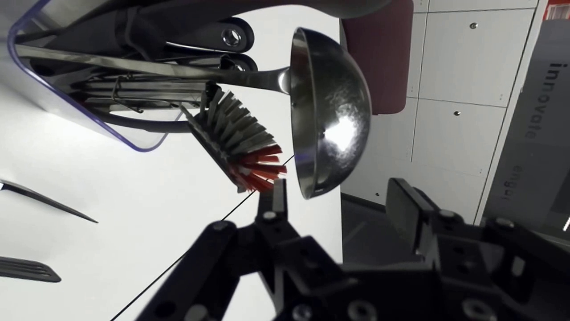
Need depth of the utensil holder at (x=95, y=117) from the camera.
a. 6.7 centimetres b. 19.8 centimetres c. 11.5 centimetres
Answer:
b
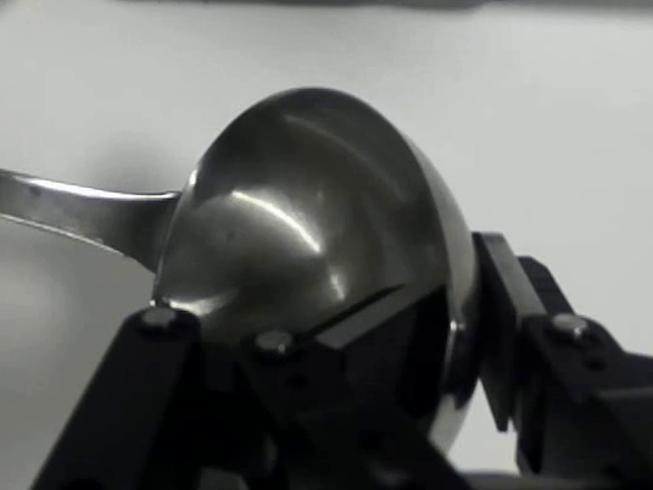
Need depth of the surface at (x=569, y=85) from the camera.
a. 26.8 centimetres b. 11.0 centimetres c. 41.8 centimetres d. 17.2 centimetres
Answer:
a
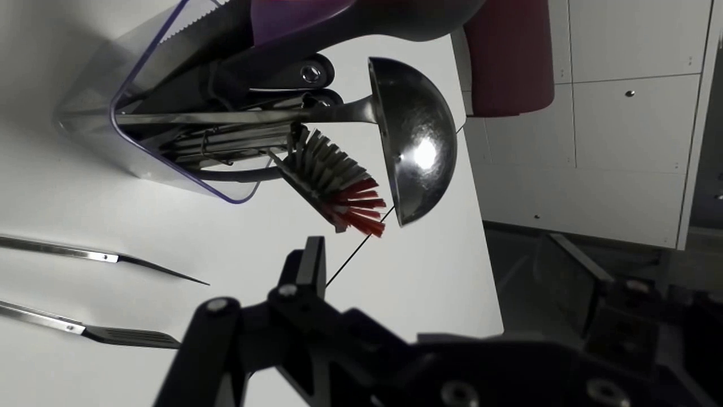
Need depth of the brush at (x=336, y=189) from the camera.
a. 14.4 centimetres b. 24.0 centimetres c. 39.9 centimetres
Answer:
b
